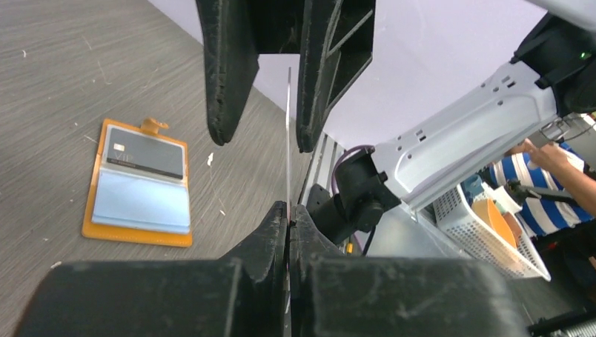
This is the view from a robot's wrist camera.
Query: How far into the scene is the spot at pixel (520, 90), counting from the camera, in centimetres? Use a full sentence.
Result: From where the picture was taken, the spot at pixel (520, 90) is about 33.4 cm away.
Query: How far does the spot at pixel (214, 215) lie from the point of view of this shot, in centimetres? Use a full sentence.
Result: Looking through the camera, the spot at pixel (214, 215) is about 39.7 cm away.
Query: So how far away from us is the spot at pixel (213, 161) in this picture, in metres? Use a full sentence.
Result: The camera sees the spot at pixel (213, 161) at a depth of 0.457 m.
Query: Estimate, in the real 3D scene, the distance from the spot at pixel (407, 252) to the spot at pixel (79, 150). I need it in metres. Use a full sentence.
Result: The spot at pixel (407, 252) and the spot at pixel (79, 150) sit about 0.578 m from each other.
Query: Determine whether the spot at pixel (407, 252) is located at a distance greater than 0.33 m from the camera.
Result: yes
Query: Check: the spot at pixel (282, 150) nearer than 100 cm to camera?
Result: yes
